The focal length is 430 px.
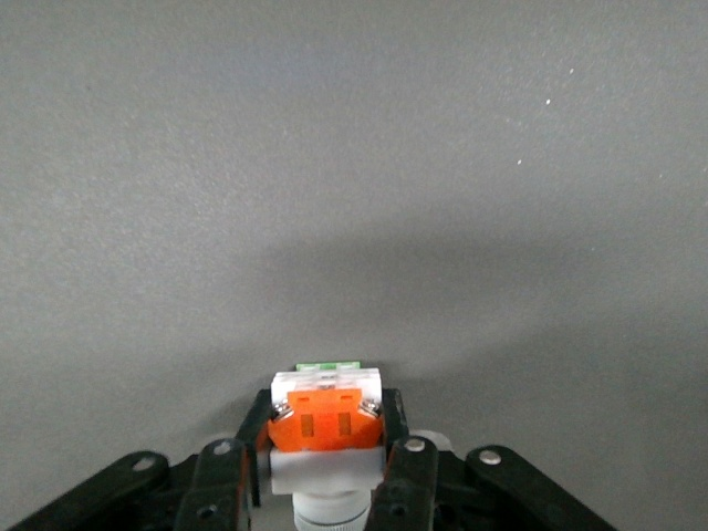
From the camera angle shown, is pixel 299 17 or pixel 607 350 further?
pixel 607 350

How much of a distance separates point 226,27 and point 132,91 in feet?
0.132

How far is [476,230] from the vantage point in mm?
165

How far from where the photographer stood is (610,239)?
0.169 meters

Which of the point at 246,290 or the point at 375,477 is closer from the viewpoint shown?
the point at 375,477

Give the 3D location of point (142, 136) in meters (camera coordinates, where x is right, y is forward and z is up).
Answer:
(-0.077, 0.152, 0.048)

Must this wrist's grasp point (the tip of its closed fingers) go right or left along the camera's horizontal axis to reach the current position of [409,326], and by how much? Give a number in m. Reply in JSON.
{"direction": "right", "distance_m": 0.031}

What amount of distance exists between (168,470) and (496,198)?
0.141m

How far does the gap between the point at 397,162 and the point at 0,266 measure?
148mm

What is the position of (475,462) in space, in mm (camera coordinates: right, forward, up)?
(30, 108, -49)

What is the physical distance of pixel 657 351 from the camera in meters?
0.176

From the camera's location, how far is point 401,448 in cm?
11.5

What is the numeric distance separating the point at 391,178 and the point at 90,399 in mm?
140

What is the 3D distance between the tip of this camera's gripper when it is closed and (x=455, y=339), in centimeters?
6.0

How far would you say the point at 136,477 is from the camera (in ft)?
0.340

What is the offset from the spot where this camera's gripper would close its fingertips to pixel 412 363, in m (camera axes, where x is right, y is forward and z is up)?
(0.032, 0.004, 0.026)

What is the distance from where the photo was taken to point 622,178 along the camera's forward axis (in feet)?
0.549

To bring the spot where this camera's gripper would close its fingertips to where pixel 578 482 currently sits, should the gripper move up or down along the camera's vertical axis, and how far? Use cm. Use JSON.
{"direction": "down", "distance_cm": 2.7}

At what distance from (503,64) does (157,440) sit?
19.4 cm

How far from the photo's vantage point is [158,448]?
0.163m

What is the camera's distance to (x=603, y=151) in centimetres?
16.6

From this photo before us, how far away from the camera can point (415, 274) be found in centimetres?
16.5

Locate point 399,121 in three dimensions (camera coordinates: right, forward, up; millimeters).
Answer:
(16, 159, 55)

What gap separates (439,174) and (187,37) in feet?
0.337
